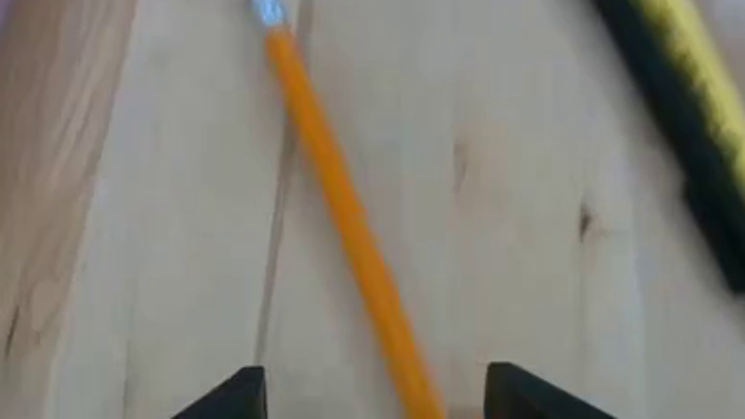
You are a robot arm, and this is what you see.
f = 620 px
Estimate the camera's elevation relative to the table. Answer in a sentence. It's 13.6 centimeters up.
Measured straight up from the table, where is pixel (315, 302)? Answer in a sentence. Its height is 0.0 centimeters.
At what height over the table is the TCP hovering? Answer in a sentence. I'd estimate 2.8 centimeters.
